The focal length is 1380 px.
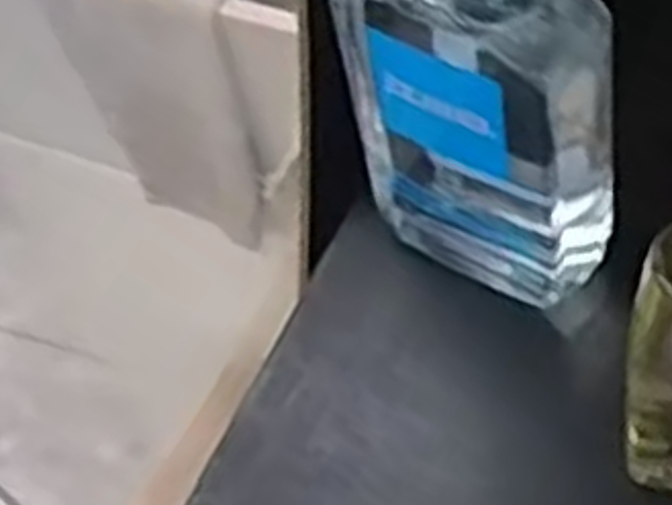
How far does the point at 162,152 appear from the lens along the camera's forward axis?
0.914m

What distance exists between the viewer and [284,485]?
47.5 cm

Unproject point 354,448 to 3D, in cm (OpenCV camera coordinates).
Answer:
(0.7, 6.7, 47.9)

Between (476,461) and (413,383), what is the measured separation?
36 millimetres

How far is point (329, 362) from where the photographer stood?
49.2cm

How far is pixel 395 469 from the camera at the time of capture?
0.479 meters

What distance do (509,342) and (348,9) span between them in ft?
0.497

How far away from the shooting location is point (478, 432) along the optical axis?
0.495m

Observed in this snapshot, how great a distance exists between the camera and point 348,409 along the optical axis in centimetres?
48.4

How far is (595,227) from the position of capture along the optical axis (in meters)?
0.474

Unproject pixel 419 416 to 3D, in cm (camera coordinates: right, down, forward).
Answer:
(3.0, 5.8, 49.1)

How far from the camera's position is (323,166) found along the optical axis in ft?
1.731

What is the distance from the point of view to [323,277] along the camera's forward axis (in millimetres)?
517

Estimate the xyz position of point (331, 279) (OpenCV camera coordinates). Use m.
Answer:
(-0.001, 0.010, 0.514)

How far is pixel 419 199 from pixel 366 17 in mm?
101
